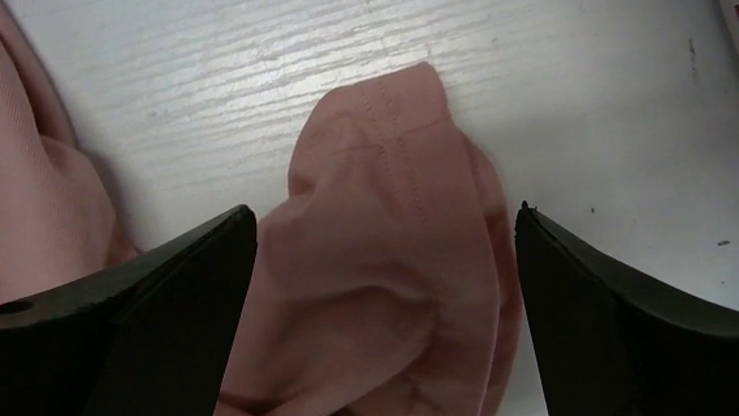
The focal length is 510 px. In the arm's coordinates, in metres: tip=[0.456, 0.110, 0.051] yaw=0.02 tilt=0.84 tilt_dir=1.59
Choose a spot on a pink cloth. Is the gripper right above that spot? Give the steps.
Pink cloth: at (376, 339)
Going straight down, the gripper lands at: (386, 215)
Error right in the image ≈ -0.003 m
Error up in the image ≈ -0.043 m
Image right, in the arm's axes = (cos(yaw), sin(yaw)) = (cos(0.02), sin(0.02)) = (1.000, 0.020)
Image up, in the arm's axes = (-sin(yaw), cos(yaw)) = (-0.020, 1.000)
Move = error right × image right + error up × image up = -0.003 × (1.000, 0.020) + (-0.043) × (-0.020, 1.000) = (-0.002, -0.043) m
Goal = tip + move = (0.456, 0.110) + (-0.002, -0.043) = (0.454, 0.067) m
Length of the move = √((-0.002)² + (-0.043)²) = 0.043 m
Lined up (within 0.02 m)? 0.043 ≥ 0.02, so no
